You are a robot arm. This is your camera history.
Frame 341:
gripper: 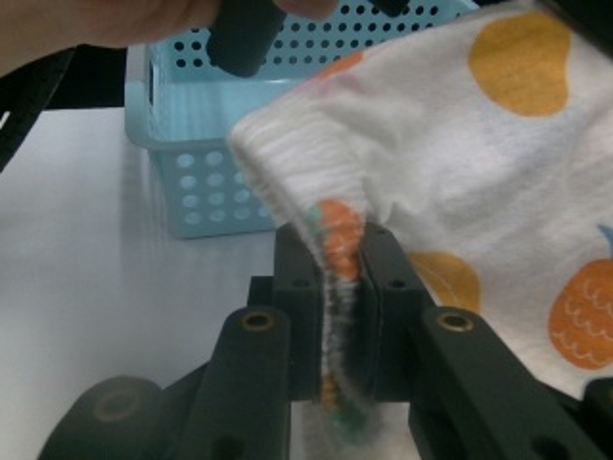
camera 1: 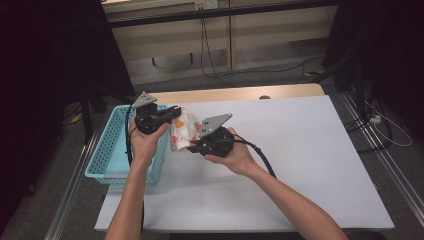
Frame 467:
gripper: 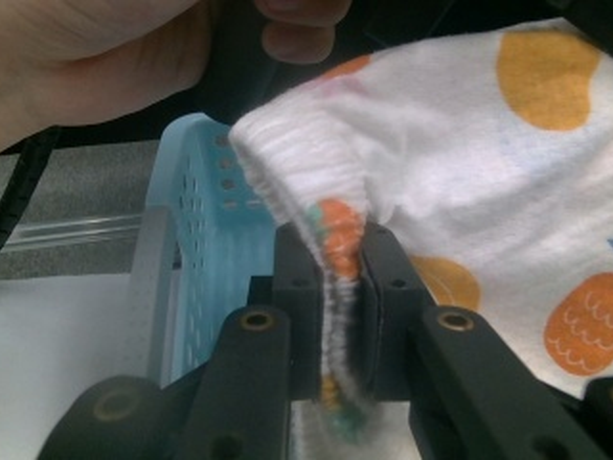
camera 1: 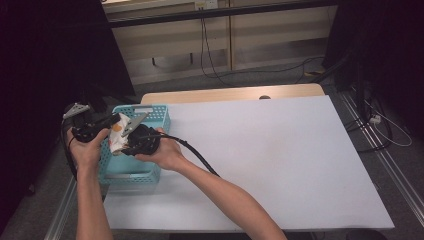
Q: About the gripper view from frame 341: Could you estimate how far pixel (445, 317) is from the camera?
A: 7.1 centimetres.
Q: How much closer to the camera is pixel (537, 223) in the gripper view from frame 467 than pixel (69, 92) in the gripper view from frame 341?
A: 105.2 centimetres.
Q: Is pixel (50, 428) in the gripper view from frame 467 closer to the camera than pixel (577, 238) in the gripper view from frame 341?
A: No.
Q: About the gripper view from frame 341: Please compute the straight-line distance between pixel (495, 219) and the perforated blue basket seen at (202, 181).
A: 16.4 centimetres.
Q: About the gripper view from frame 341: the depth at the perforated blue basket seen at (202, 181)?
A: 23.0 centimetres.
